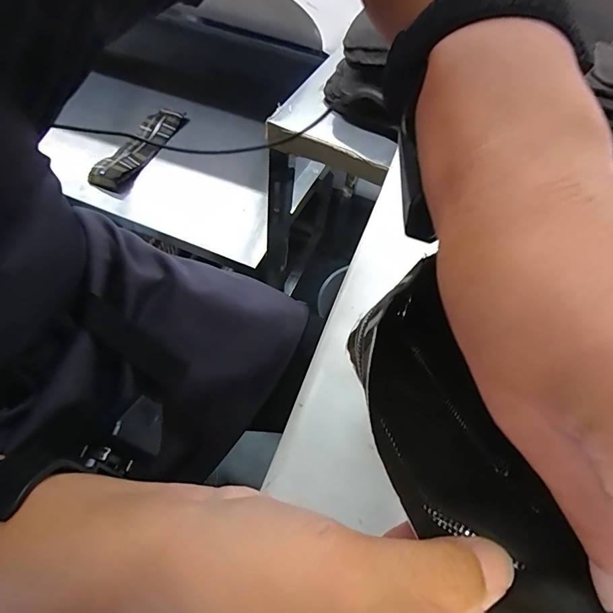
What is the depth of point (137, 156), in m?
0.853
